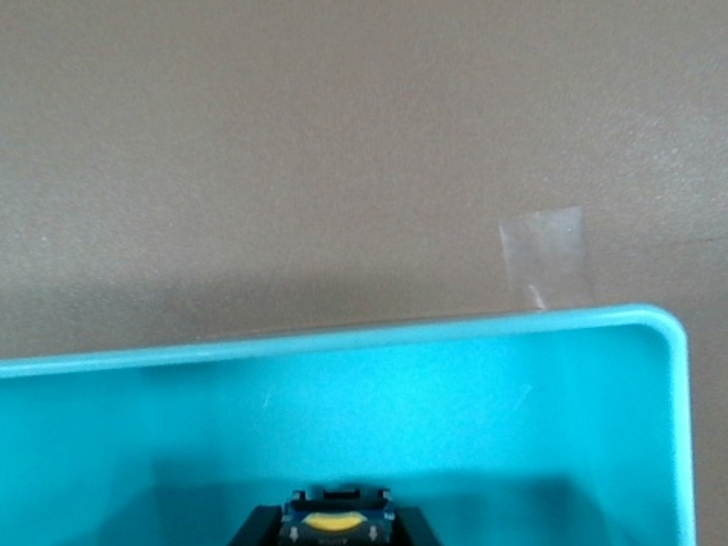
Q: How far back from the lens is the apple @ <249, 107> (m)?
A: no apple in this image
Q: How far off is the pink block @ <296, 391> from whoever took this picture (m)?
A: no pink block visible
Q: From where this photo was taken, how far away is the surface at <159, 468> (m)?
A: 0.176
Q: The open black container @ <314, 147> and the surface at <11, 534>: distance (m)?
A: no open black container visible
Q: Point to the cyan bin, then give the depth in m.
A: <312, 342>, 0.106m
